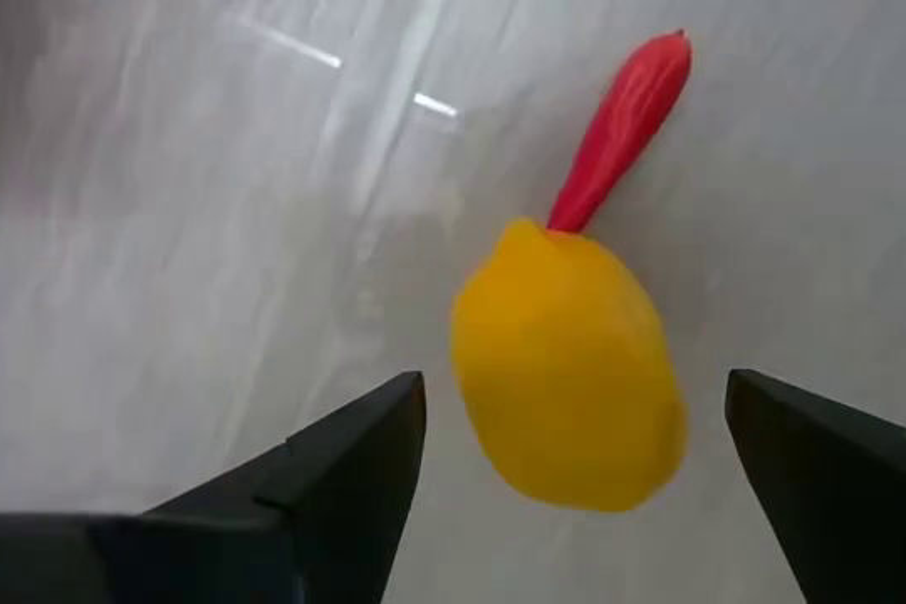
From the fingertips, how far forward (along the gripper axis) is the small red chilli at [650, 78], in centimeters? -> Approximately 3.5 centimeters.
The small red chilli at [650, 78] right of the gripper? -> yes
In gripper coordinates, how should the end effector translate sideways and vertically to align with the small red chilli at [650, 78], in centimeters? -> Right 1.8 centimeters, up 6.2 centimeters.
